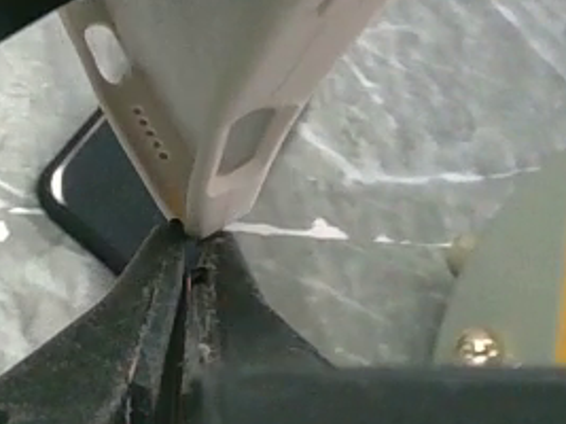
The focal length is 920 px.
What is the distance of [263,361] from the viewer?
0.090m

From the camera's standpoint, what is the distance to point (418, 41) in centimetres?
53.6

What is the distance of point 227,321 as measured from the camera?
0.103 m

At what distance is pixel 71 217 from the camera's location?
372mm

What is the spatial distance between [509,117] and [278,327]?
48.6 cm

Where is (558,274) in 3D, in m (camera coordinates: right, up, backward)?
(0.117, -0.026, -0.402)

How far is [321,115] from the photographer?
0.475m

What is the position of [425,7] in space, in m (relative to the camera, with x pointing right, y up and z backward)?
(0.084, 0.123, -0.548)

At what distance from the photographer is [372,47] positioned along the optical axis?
511mm

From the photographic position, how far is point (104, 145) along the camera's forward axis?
387 millimetres

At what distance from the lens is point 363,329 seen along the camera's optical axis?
45.3 centimetres

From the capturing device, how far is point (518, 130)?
1.855 ft

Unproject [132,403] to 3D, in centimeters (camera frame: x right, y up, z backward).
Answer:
(-1.3, -1.7, -8.1)
